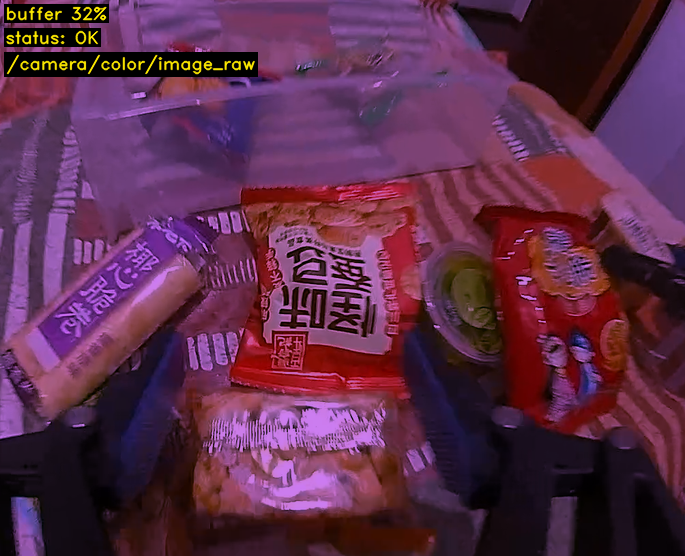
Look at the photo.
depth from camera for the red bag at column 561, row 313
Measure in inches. 7 inches
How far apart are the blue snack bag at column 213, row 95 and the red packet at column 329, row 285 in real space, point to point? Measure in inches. 4 inches
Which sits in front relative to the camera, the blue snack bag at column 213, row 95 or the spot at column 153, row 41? The blue snack bag at column 213, row 95
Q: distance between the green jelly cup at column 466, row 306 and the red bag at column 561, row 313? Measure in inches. 2 inches
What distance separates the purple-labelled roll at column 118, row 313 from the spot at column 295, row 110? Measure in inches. 5 inches
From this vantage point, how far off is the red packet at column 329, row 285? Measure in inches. 7 inches
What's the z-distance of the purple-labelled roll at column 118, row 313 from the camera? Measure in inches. 6 inches
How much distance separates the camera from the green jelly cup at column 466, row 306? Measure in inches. 7 inches
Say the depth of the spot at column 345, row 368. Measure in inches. 6 inches
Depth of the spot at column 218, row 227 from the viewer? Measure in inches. 8 inches
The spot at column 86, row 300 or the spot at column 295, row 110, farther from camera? The spot at column 295, row 110
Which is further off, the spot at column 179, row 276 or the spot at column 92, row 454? The spot at column 179, row 276
